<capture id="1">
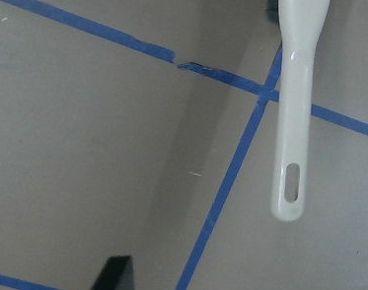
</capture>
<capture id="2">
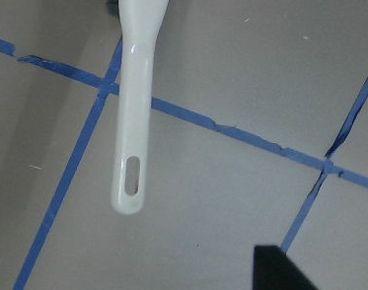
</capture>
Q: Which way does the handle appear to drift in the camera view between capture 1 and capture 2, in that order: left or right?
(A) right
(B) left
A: (B) left
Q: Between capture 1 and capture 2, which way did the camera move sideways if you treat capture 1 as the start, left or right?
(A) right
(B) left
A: (A) right
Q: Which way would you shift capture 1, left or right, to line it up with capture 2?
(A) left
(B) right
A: (A) left
